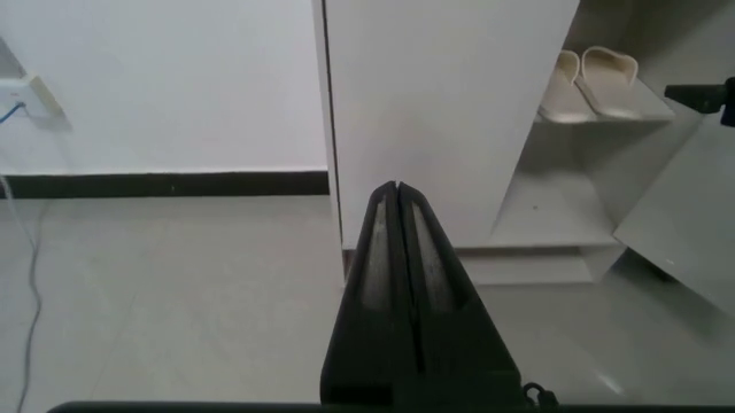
what is distance of the point at (x=148, y=30) to the camera
Use centimetres. Leave out the unit.
56.8
I'd like to know which is nearer the camera: the point at (x=682, y=365) or the point at (x=640, y=98).
point at (x=640, y=98)
What distance separates the point at (x=675, y=117) from the point at (x=536, y=171)? Use centimetres. Leave out the unit.
22.5
Compute the depth of the point at (x=536, y=171) in camera coordinates. Use centimetres. Leave out the unit.
66.5
